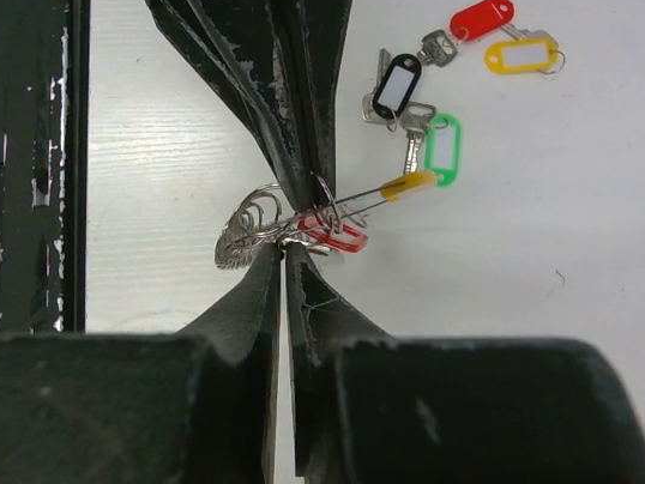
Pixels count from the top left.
- Is the green tag's width under 10 millimeters? (Y/N)
- N
- Estimate the physical length of the green tag from the picture. Give it in mm.
- 49 millimeters
- how long is the yellow-tagged key at column 525, row 55
Give it in mm.
- 51 millimeters
